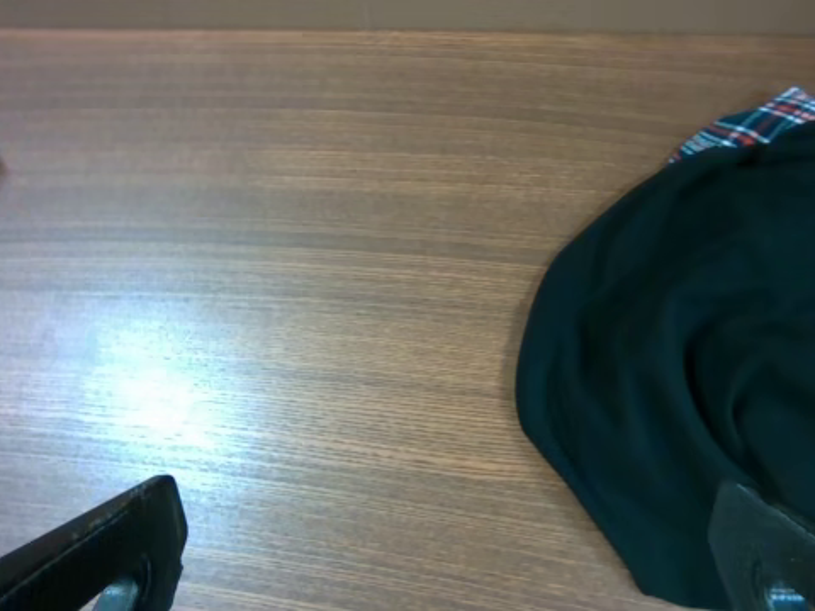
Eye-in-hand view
Does the black garment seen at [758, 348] appear on the left or right relative to the tool tip? Use a full sentence.
For alignment with the black garment, the direction of travel is right.

Along the approach vector, what's the offset from the TCP to the black garment in centimetres? Use a full sentence.
The gripper's remaining advance to be level with the black garment is 16.4 cm.

